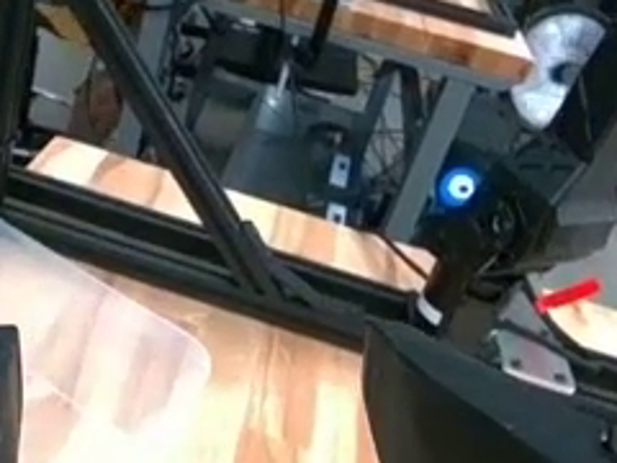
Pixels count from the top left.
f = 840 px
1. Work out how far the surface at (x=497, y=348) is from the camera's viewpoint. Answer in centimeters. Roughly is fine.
63 cm
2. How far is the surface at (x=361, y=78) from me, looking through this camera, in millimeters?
3254 mm
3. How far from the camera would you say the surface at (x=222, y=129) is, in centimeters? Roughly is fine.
287 cm
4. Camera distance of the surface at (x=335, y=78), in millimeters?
3194 mm
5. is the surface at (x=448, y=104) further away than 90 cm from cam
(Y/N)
Y
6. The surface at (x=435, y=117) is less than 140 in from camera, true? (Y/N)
Y
